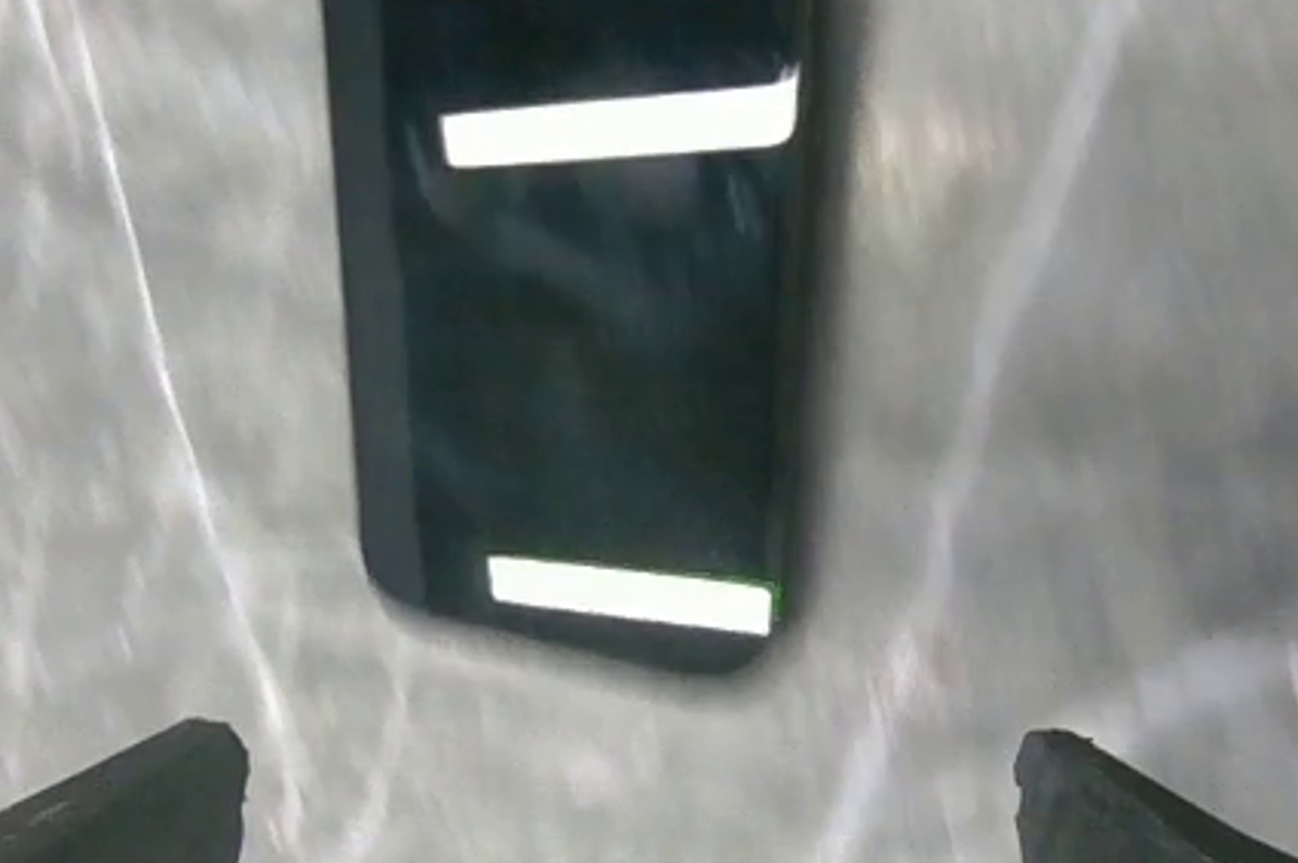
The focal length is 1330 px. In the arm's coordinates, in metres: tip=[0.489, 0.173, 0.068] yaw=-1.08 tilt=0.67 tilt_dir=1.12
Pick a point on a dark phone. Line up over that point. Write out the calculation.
Dark phone: pixel (570, 56)
Where the gripper would land: (774, 613)
Error right in the image ≈ -0.029 m
Error up in the image ≈ 0.075 m
Image right, in the arm's axes = (cos(yaw), sin(yaw)) = (cos(-1.08), sin(-1.08)) = (0.471, -0.882)
Image up, in the arm's axes = (-sin(yaw), cos(yaw)) = (0.882, 0.471)
Move = error right × image right + error up × image up = -0.029 × (0.471, -0.882) + 0.075 × (0.882, 0.471) = (0.052, 0.061) m
Target = tip + move = (0.489, 0.173) + (0.052, 0.061) = (0.541, 0.234) m
Length of the move = √(0.052² + 0.061²) = 0.080 m
Lined up before the move (within 0.02 m)? 0.080 ≥ 0.02, so no
